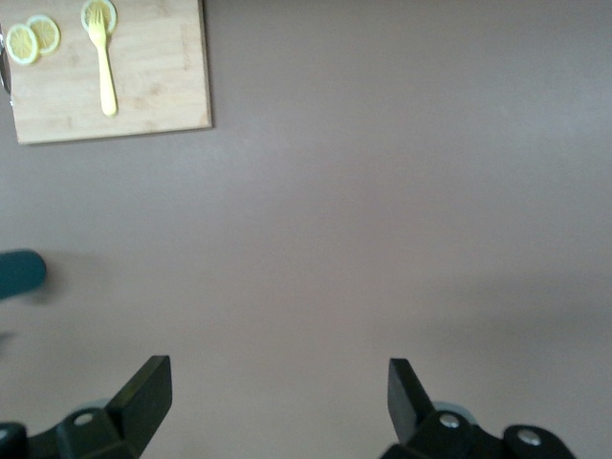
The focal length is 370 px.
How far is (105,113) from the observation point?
594 mm

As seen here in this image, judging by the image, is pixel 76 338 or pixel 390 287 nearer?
pixel 390 287

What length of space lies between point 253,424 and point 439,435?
62.0 centimetres

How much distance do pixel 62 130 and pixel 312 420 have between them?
63.9 cm

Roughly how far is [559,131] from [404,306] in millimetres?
345

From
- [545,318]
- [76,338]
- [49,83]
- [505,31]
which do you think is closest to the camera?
[505,31]

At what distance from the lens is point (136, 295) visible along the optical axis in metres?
0.636

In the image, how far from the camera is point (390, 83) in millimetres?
554

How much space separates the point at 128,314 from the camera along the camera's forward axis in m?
0.641

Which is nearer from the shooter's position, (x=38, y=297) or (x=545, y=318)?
(x=545, y=318)

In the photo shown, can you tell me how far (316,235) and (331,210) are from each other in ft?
0.152

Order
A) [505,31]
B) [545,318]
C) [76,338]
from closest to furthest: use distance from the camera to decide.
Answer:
[505,31]
[545,318]
[76,338]

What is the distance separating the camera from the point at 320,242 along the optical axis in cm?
59.1

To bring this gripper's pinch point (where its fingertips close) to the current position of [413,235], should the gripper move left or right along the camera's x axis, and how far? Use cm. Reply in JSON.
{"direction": "right", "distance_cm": 17.4}

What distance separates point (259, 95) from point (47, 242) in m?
0.453

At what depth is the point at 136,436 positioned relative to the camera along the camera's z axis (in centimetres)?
12.3

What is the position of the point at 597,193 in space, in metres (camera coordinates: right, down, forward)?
(0.423, -0.055, 0.536)

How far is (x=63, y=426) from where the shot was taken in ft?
0.343

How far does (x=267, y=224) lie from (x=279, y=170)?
8.8 cm

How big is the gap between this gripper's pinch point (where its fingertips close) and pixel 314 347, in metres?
0.466

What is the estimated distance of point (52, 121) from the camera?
1.992 feet

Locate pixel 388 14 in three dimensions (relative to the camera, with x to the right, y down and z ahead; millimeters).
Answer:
(119, -320, 544)

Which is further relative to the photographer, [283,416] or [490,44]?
[283,416]

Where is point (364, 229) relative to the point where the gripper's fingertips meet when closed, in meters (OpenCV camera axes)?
(0.099, -0.063, 0.417)

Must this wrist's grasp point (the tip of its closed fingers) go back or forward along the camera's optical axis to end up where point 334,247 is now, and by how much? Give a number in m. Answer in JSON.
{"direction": "forward", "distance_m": 0.425}

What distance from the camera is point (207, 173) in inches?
23.62

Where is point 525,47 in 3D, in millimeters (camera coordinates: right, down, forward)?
(312, -264, 527)
